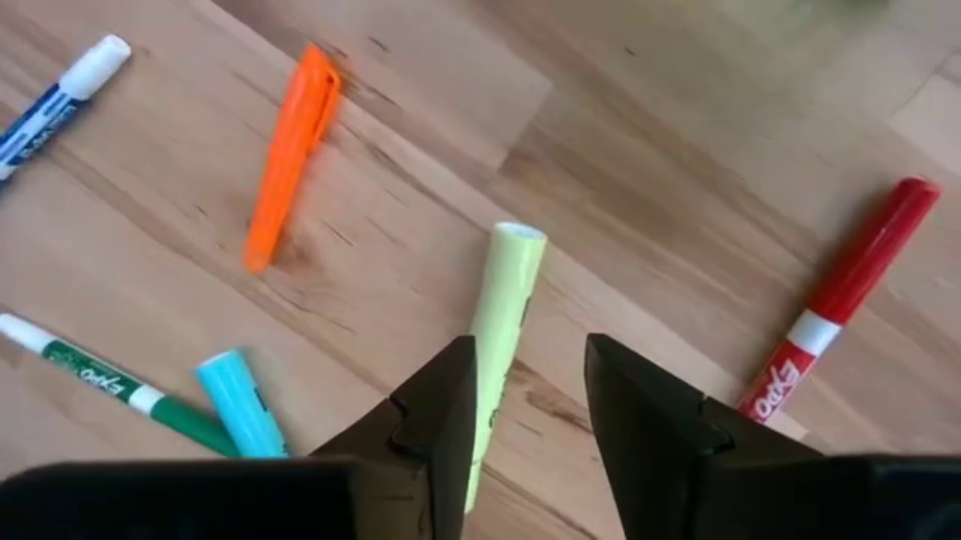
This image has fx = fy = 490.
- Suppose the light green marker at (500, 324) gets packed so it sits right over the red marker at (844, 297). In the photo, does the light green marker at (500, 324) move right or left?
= right
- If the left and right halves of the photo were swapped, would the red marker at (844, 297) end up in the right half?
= no
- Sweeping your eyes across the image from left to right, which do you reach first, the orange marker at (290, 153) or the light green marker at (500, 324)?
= the orange marker
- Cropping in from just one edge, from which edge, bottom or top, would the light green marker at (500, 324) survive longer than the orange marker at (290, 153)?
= top
